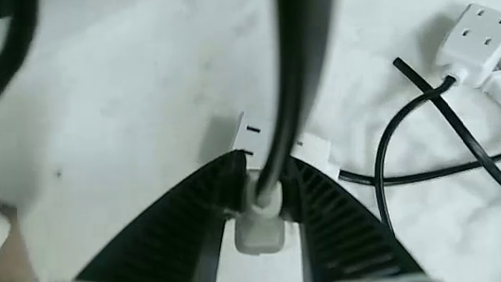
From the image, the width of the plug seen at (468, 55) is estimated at 3 centimeters.
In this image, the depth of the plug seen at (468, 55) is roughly 23 centimeters.
